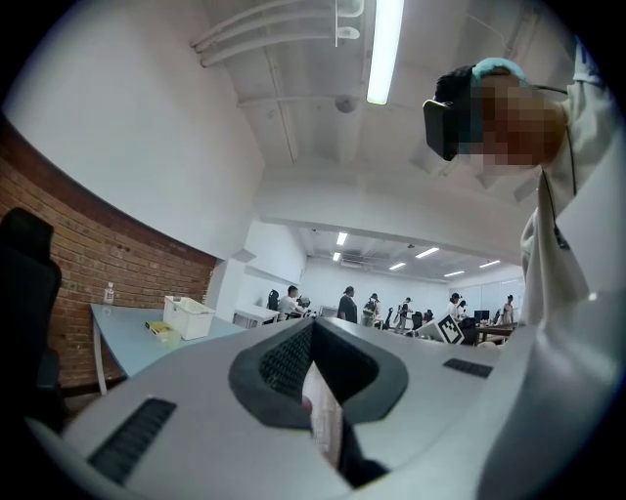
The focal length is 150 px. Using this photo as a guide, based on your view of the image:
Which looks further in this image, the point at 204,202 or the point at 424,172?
the point at 424,172

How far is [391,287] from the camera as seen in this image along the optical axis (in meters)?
5.568

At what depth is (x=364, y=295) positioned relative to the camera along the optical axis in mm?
5601

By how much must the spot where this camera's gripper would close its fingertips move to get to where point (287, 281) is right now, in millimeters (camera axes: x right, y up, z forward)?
(-861, -1072, 4531)

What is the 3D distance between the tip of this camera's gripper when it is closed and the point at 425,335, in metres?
0.237

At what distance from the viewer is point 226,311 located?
1719mm

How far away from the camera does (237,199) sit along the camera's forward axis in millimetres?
1745

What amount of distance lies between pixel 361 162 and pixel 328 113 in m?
0.958

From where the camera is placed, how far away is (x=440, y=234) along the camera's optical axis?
170.9 centimetres

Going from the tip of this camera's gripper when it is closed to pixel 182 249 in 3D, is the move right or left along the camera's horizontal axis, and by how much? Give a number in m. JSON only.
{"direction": "left", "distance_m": 1.315}

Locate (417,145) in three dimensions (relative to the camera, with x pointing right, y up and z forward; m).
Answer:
(1.500, 1.483, 1.615)

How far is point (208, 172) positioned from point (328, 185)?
153.3cm

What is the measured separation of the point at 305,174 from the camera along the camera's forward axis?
2.151 metres

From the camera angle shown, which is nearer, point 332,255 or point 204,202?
point 204,202

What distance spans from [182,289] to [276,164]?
223.8 cm

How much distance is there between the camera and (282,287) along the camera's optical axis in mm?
4849

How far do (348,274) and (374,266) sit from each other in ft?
3.780

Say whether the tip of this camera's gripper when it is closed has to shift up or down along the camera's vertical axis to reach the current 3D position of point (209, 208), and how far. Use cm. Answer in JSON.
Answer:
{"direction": "up", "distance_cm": 45.7}

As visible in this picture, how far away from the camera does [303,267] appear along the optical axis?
6130mm

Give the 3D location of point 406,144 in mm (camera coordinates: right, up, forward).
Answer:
(1340, 1492, 1659)

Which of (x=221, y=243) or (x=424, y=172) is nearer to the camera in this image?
(x=221, y=243)

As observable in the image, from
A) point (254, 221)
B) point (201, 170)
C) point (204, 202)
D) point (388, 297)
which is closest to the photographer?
point (201, 170)

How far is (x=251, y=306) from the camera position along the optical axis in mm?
2626

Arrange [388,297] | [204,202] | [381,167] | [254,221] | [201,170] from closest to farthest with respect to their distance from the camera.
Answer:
1. [201,170]
2. [204,202]
3. [254,221]
4. [381,167]
5. [388,297]

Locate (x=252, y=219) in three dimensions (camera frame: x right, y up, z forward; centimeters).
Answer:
(-81.1, 37.4, 187.1)

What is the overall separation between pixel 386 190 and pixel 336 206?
812mm

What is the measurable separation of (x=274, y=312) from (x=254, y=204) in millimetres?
2018
